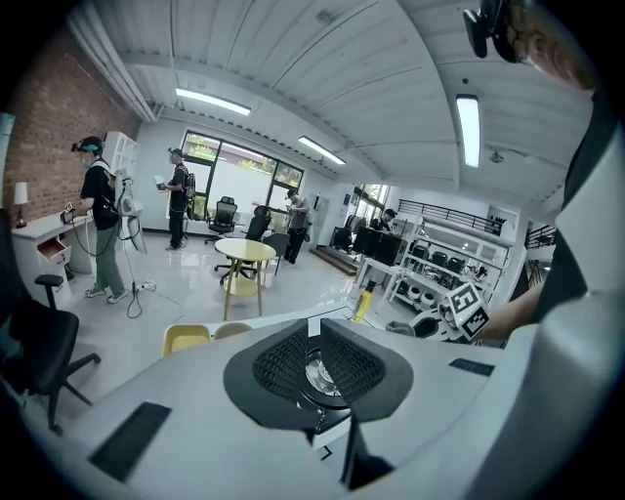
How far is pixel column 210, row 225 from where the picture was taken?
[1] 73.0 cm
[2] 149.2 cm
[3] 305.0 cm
3
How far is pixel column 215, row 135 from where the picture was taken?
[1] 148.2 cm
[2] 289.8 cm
2
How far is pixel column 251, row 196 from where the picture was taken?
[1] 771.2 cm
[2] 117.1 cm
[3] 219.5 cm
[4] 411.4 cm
4
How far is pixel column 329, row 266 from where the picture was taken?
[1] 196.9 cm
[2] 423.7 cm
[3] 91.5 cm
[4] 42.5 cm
2
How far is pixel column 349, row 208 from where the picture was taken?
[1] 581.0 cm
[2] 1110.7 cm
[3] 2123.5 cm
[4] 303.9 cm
1
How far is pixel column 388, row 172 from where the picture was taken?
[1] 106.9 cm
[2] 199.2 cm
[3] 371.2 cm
3
